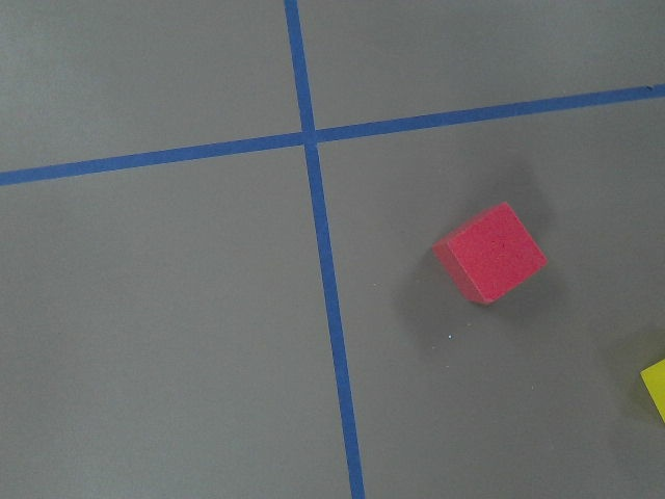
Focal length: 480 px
Q: Let me check the distance from the point at [428, 468] to the point at [41, 195]. [inches] No need to be exact. Tell me briefly.
A: Looks like 14 in.
Q: Please tell me the depth of the point at [41, 195] as seen from the camera. [inches] No need to be exact. Answer in a sentence.
A: It's about 14 in away.
Q: 30 in — is the point at [257, 284] closer than that to the camera? Reply YES or NO.
A: YES
Q: What's the distance to the point at [195, 455] from the camera position (inches)? No need to be exact. Answer in a sentence.
A: The camera is 14 in from the point at [195, 455].
